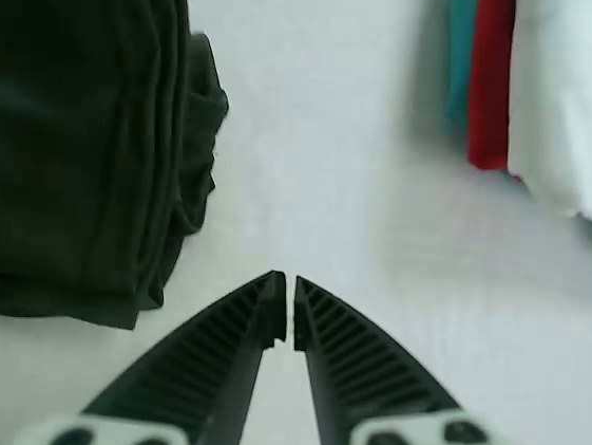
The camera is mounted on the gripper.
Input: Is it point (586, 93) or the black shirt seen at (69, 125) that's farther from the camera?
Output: black shirt seen at (69, 125)
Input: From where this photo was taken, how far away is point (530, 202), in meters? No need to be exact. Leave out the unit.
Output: 0.22
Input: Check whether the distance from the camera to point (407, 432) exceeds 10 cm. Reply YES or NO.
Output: NO.
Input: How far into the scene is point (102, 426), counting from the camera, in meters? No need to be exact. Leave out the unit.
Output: 0.07
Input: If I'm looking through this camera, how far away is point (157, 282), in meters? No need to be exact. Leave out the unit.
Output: 0.20
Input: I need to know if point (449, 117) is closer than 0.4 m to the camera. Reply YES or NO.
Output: YES.
